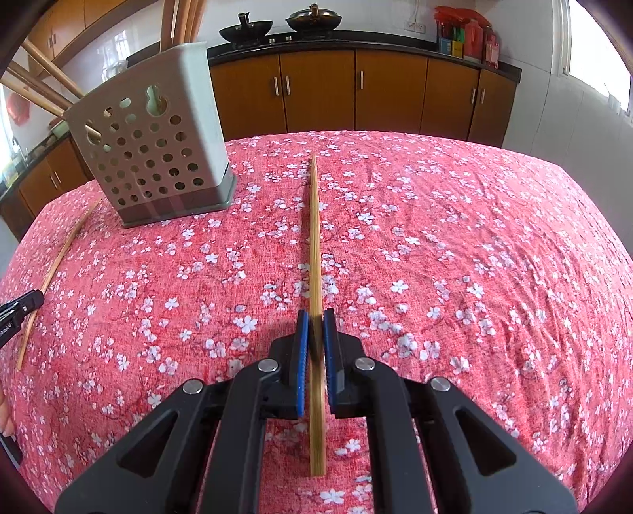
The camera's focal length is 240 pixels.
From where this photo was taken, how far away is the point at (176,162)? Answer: 15.8 centimeters
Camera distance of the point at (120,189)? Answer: 16.3 centimeters
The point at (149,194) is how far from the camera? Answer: 17.6 centimeters
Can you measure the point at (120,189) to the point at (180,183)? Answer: 6.5 centimeters
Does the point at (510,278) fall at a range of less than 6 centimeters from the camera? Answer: no
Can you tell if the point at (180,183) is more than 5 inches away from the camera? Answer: yes
